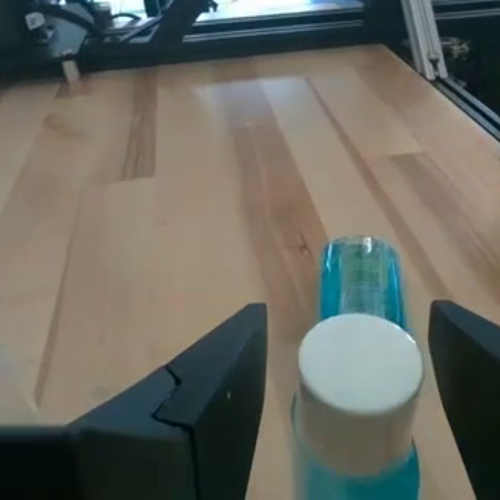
How close are the fingertips to the white cap at (358, 373), distance-wise (centimetres)?
=> about 2.2 cm
